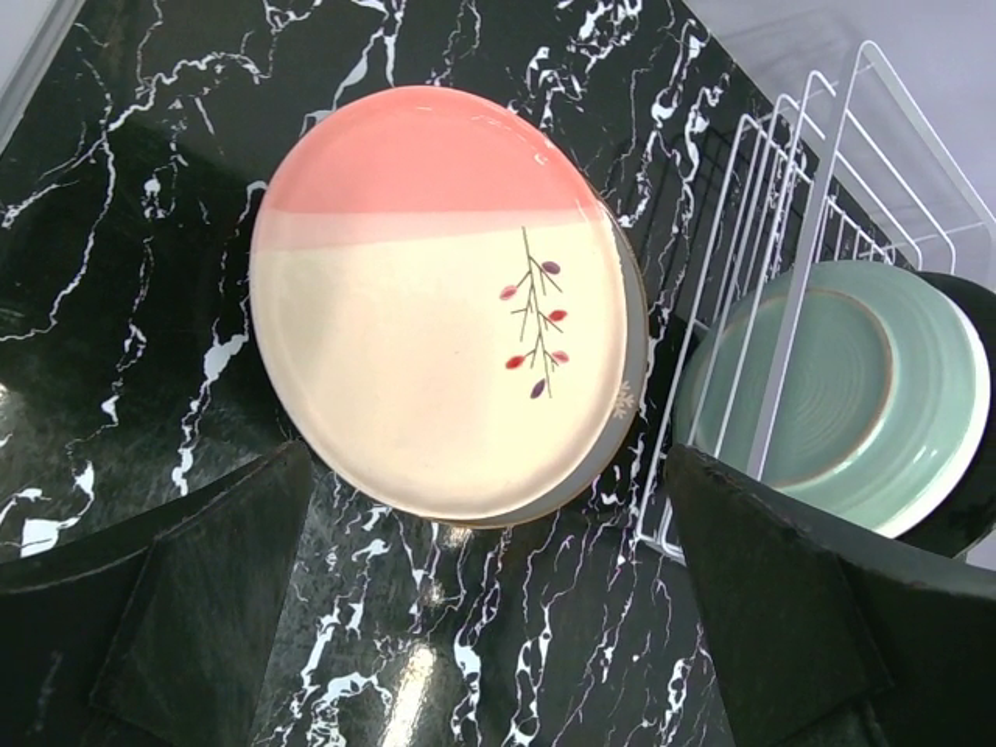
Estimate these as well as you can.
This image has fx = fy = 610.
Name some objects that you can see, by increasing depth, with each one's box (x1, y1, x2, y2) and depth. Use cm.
- pink and cream plate: [251, 87, 647, 524]; 29.4 cm
- green plate: [674, 261, 990, 537]; 33.1 cm
- gray plate: [458, 219, 649, 529]; 34.8 cm
- white wire dish rack: [637, 42, 996, 562]; 55.0 cm

